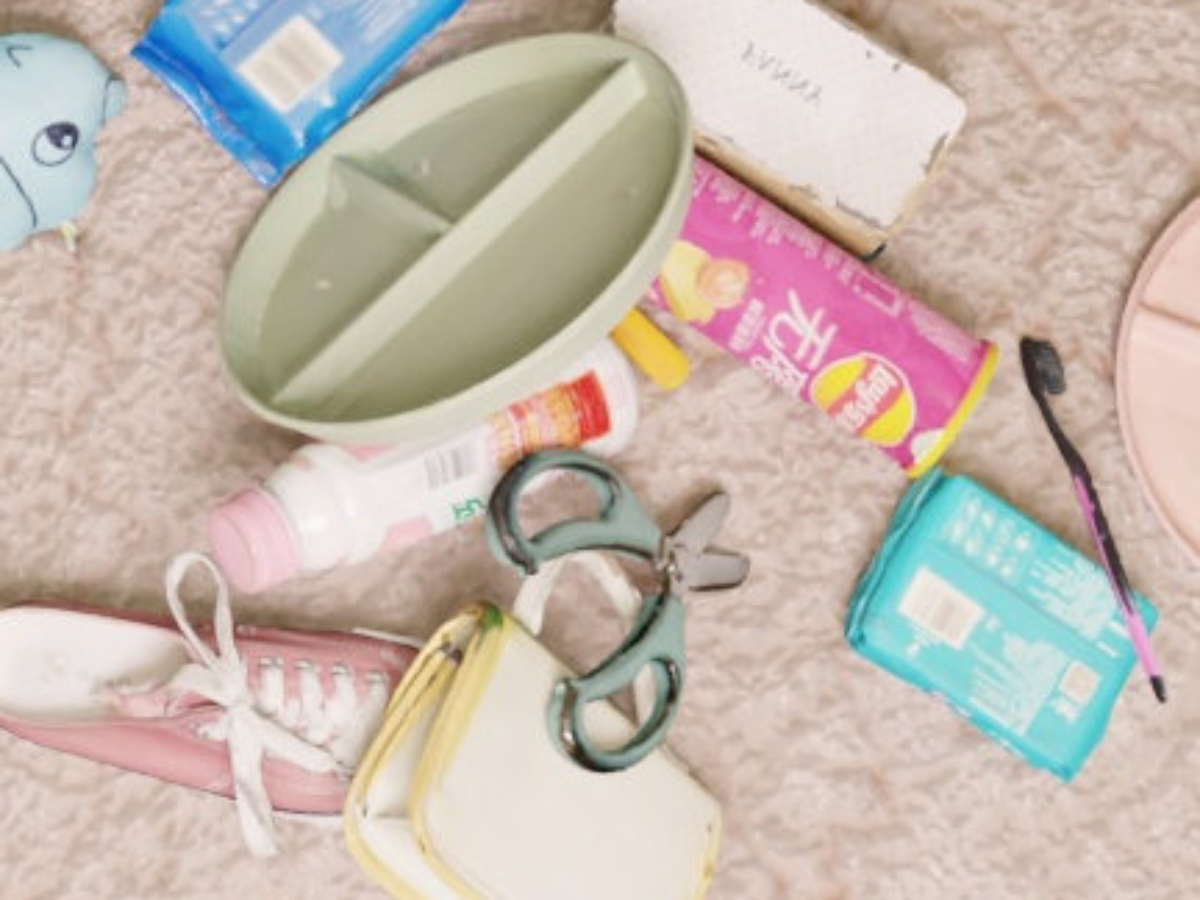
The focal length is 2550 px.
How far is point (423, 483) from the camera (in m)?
1.05
